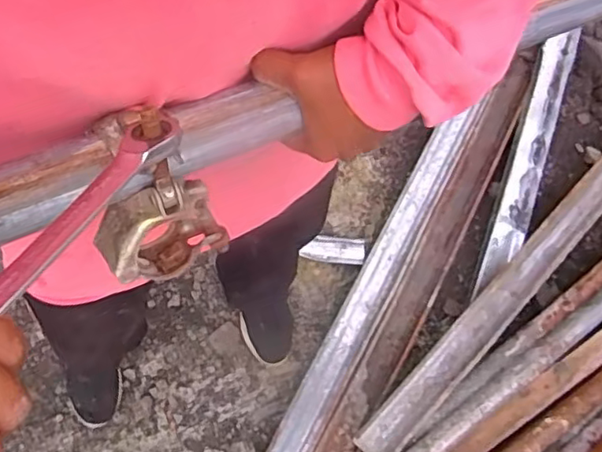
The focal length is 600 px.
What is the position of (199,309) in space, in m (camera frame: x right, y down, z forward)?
(-0.227, 0.187, 1.336)

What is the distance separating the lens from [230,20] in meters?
0.33

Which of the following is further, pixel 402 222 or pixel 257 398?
pixel 402 222

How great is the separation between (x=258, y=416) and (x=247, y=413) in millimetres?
24

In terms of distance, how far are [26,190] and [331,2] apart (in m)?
0.22

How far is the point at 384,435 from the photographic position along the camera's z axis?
3.999 ft

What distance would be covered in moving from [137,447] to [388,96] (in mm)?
1069

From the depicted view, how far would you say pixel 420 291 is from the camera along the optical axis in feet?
4.56

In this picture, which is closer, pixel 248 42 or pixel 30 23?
pixel 30 23

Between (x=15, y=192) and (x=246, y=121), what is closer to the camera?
(x=15, y=192)

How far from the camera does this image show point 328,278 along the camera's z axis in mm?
1410

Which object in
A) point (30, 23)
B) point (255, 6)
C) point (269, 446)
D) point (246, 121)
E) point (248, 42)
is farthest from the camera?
point (269, 446)

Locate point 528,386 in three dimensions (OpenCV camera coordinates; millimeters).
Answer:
(460, 326, 1262)

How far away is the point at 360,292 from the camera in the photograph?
138.2cm

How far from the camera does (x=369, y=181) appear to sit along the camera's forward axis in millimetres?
1508

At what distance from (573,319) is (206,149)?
3.838 feet

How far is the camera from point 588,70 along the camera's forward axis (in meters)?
1.62

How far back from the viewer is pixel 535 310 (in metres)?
1.40

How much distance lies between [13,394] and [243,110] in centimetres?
24.2

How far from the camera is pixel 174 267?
0.44 metres

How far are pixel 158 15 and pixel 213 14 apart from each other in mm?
32

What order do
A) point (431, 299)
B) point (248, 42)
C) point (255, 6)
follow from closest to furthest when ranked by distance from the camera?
1. point (255, 6)
2. point (248, 42)
3. point (431, 299)

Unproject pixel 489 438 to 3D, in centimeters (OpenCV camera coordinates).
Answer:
(37.8, 42.7, 124.7)
